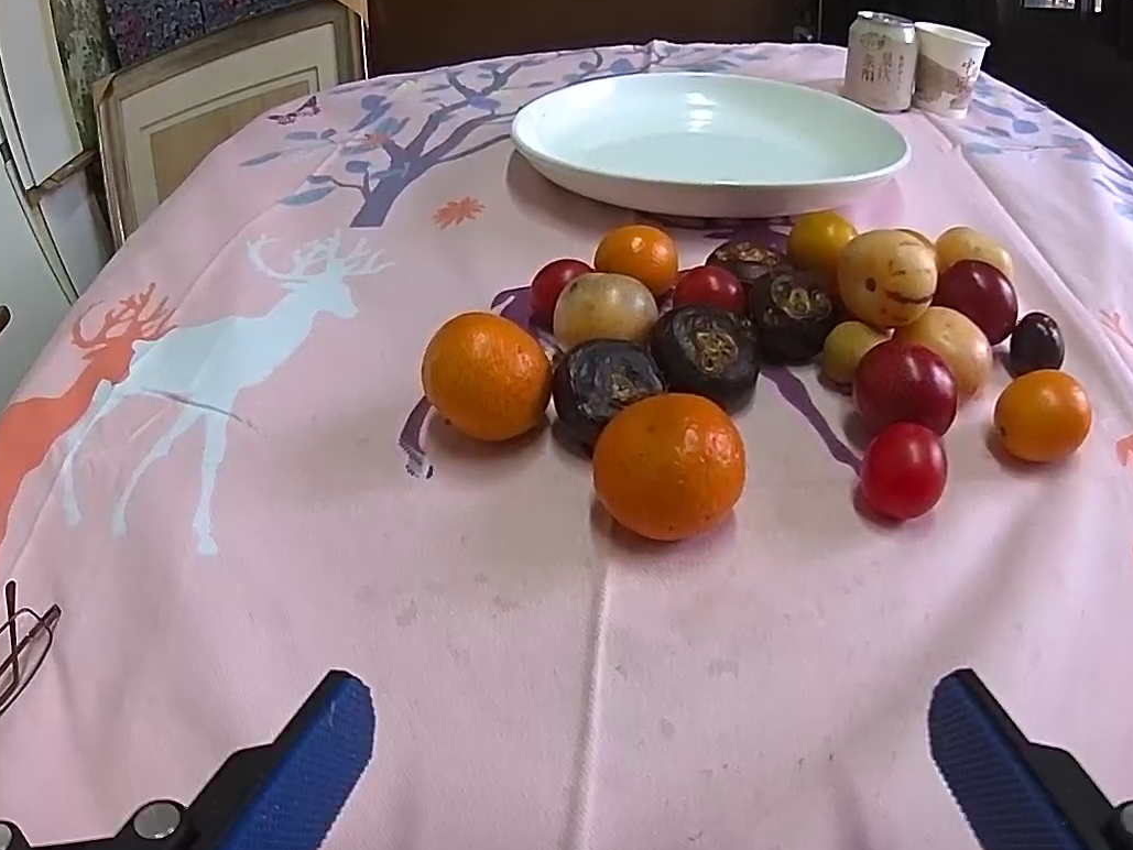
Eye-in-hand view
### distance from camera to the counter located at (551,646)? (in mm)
188 millimeters.

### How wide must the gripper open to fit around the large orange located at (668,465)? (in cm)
4.6 centimeters.

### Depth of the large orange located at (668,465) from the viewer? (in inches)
7.6 inches.

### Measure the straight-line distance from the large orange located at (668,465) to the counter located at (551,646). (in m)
0.062 meters.

